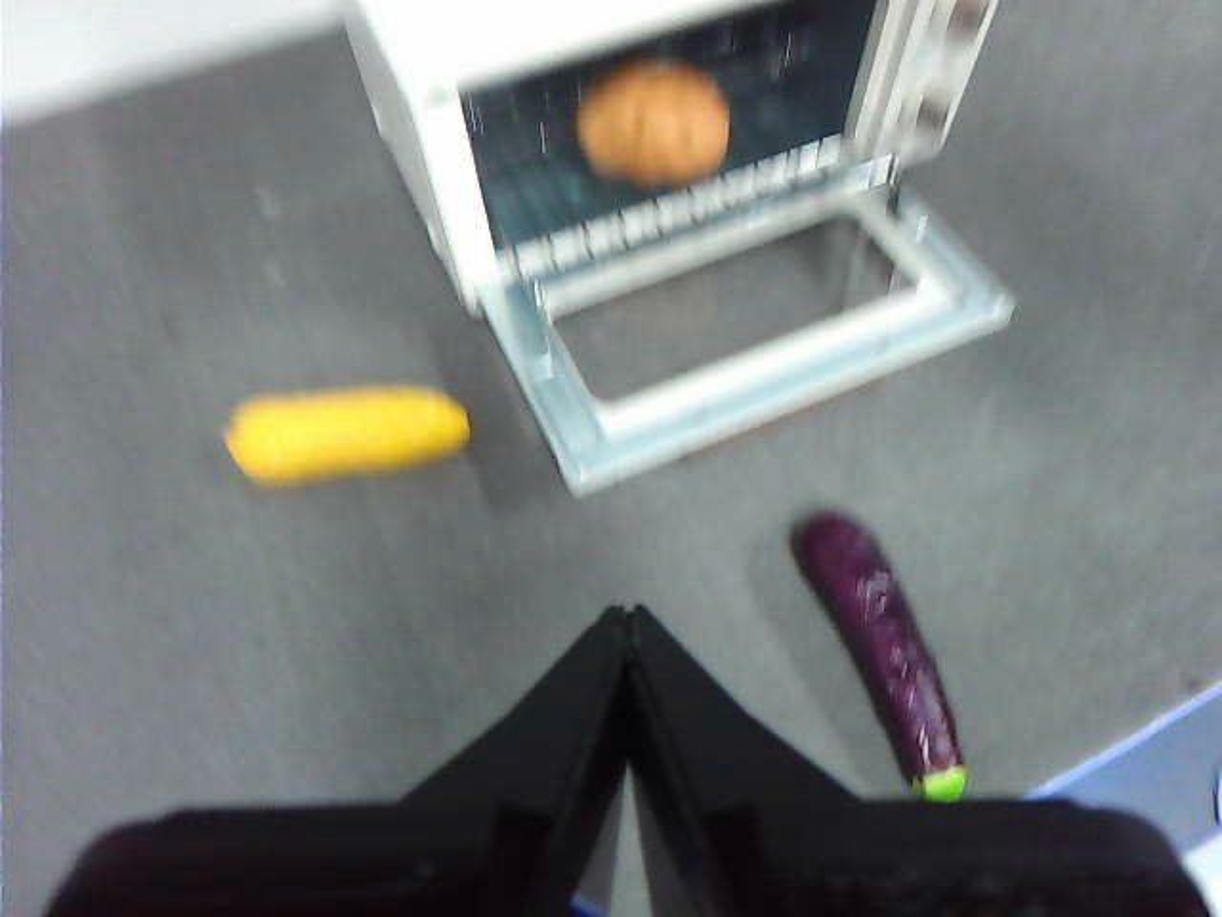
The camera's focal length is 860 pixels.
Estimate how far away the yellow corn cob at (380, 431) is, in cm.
48.2
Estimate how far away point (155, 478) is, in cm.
52.8
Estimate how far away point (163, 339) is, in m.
0.57
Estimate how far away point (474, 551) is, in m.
0.50
